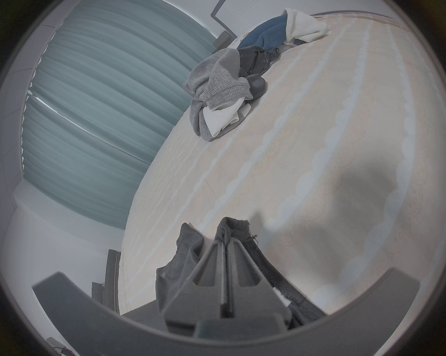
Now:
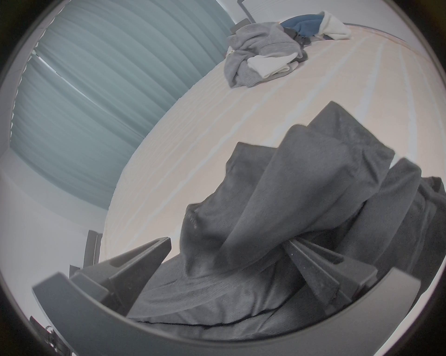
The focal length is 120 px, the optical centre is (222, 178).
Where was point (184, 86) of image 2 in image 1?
[179, 111]
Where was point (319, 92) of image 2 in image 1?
[253, 168]
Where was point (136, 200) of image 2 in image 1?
[141, 236]
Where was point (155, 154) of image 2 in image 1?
[152, 195]
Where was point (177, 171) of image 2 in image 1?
[160, 226]
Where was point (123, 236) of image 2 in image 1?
[134, 265]
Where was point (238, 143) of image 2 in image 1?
[183, 224]
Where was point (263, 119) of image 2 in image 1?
[203, 200]
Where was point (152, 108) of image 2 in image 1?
[152, 136]
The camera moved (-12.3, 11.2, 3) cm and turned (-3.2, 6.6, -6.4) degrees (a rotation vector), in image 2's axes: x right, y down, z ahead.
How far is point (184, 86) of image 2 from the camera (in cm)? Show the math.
In image 1: (179, 111)
Lens distortion: too large to triangulate
Estimated depth ≈ 108.7 cm
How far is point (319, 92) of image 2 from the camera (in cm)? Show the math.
In image 1: (253, 168)
Lens distortion: too large to triangulate
Estimated depth ≈ 12.7 cm
